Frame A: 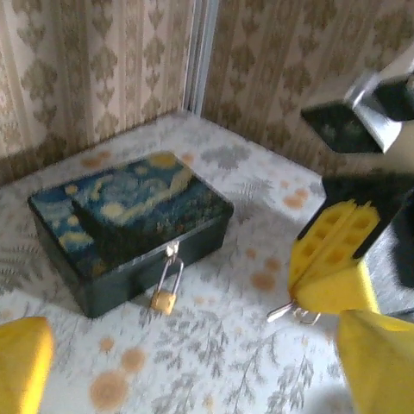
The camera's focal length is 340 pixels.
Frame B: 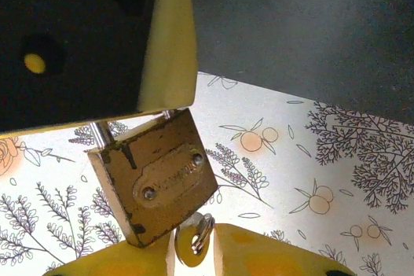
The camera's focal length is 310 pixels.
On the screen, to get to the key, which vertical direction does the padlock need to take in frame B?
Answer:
down
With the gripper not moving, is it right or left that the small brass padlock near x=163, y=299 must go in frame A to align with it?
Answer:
right
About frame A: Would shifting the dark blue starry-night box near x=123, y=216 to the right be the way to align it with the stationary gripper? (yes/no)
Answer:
yes
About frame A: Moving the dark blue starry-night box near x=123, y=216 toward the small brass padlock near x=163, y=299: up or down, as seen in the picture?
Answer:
down
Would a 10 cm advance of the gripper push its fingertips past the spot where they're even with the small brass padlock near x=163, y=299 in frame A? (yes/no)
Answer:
no
